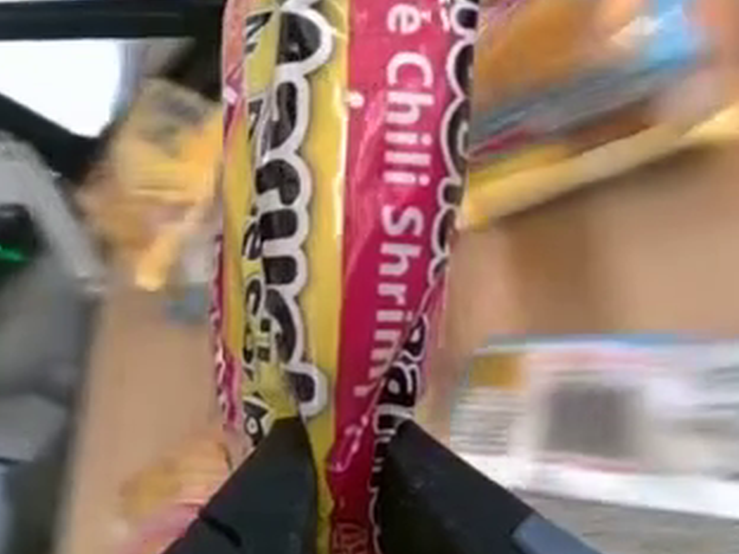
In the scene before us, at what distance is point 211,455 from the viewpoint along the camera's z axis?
36.2 centimetres

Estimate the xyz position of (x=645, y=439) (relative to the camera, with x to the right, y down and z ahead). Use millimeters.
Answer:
(76, 45, 220)

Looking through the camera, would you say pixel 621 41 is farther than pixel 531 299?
No

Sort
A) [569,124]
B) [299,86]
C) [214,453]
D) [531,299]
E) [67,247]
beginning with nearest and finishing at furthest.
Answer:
[299,86], [569,124], [531,299], [214,453], [67,247]

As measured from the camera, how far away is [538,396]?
0.828 feet

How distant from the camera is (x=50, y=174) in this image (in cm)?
62.5

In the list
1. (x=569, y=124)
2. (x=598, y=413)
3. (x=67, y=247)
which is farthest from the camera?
(x=67, y=247)

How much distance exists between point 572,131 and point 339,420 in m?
0.205

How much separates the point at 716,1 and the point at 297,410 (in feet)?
0.891

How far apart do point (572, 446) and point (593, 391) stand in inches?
0.71

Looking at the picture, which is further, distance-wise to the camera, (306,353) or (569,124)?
(569,124)

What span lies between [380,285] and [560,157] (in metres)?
0.204

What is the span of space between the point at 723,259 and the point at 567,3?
96 mm

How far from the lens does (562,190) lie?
0.292 meters

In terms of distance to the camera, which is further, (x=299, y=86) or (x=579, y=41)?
(x=579, y=41)

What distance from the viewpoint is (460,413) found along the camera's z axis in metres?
0.275

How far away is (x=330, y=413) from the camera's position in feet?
0.313

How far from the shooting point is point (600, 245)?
0.295 metres

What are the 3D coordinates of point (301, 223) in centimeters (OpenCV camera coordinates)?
(-0.9, -0.6, 9.5)

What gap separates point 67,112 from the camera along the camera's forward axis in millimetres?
610

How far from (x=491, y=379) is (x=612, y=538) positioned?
2.93 inches

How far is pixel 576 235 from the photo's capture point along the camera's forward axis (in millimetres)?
304

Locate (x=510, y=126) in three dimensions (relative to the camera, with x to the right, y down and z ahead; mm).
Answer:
(48, -52, 278)
